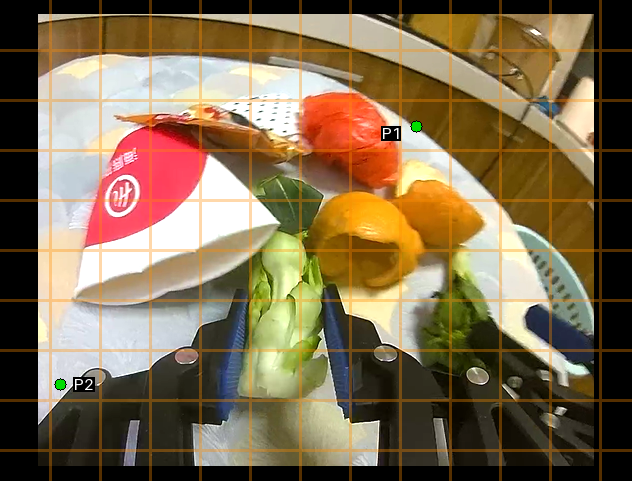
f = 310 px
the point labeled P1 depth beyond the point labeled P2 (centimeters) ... 44.0
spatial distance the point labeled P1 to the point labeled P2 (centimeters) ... 59.2
